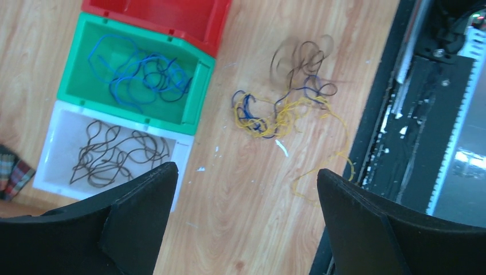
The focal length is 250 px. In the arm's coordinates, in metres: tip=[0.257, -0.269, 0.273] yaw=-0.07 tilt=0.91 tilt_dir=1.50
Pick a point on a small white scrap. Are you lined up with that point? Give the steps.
Small white scrap: pixel (279, 143)
Spot straight below the gripper: (248, 156)
Gap right in the picture ≈ 0.051 m
Gap up in the picture ≈ 0.023 m
Picture right, in the arm's axes = (cos(yaw), sin(yaw)) = (cos(-0.07), sin(-0.07)) = (0.998, -0.070)
Picture up, in the arm's axes = (-sin(yaw), cos(yaw)) = (0.070, 0.998)
Move = gap right × picture right + gap up × picture up = 0.051 × (0.998, -0.070) + 0.023 × (0.070, 0.998) = (0.053, 0.019) m
Target = tip + move = (0.257, -0.269) + (0.053, 0.019) = (0.310, -0.250) m
Distance to move = √(0.053² + 0.019²) = 0.056 m
Lined up (within 0.02 m)? 0.056 ≥ 0.02, so no
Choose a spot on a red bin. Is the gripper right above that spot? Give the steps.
Red bin: pixel (188, 19)
Spot straight below the gripper: (248, 156)
Gap right in the picture ≈ -0.102 m
Gap up in the picture ≈ 0.221 m
Picture right, in the arm's axes = (cos(yaw), sin(yaw)) = (cos(-0.07), sin(-0.07)) = (0.998, -0.070)
Picture up, in the arm's axes = (-sin(yaw), cos(yaw)) = (0.070, 0.998)
Move = gap right × picture right + gap up × picture up = -0.102 × (0.998, -0.070) + 0.221 × (0.070, 0.998) = (-0.086, 0.228) m
Target = tip + move = (0.257, -0.269) + (-0.086, 0.228) = (0.171, -0.041) m
Distance to move = √((-0.086)² + 0.228²) = 0.244 m
Lined up (within 0.02 m)? 0.244 ≥ 0.02, so no
